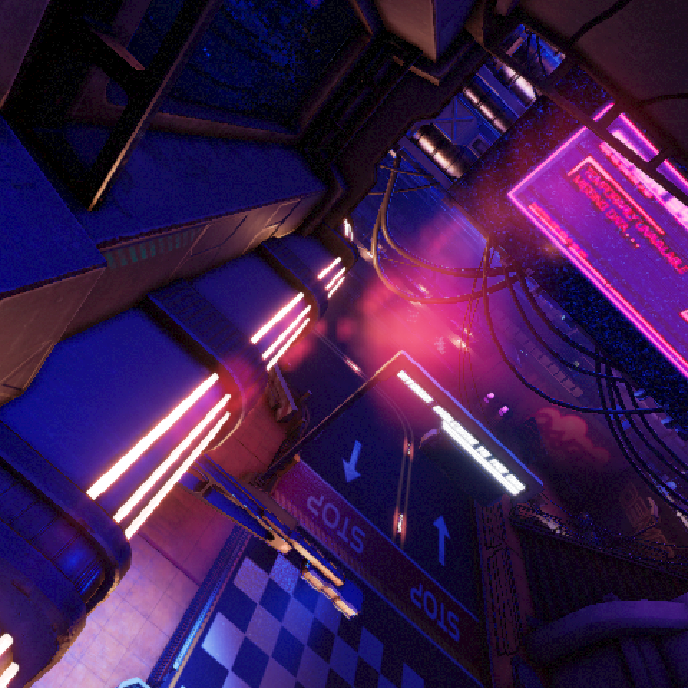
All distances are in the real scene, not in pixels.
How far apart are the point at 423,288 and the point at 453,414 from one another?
2410 centimetres

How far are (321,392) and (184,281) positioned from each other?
20.0 m

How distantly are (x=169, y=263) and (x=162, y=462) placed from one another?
1104 millimetres

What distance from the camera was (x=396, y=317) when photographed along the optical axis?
36.5 meters

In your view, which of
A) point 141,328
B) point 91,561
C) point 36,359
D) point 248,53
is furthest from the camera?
point 248,53

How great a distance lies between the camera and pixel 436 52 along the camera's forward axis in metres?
4.20

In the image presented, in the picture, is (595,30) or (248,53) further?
(595,30)

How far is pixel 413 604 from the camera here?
17403mm

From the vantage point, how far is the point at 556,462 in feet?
125

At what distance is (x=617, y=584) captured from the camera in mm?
25338

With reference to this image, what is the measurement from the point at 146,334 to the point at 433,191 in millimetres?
31142

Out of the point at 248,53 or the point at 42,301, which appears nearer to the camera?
the point at 42,301

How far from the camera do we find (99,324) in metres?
2.37

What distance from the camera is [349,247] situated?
5957 millimetres

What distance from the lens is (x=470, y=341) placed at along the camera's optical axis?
36.0 m

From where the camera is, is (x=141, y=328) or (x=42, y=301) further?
(x=141, y=328)

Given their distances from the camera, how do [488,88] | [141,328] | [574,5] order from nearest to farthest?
[141,328]
[574,5]
[488,88]

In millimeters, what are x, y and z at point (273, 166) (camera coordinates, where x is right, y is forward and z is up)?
(-619, 3890, 1538)

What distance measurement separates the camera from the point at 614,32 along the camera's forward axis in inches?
135

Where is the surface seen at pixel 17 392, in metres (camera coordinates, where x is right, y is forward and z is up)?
(-1.29, 1.78, -0.18)

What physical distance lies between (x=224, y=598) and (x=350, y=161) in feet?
38.5

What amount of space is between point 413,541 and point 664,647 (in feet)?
31.8

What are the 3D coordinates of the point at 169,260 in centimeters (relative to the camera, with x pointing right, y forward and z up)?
(-98, 252, 48)
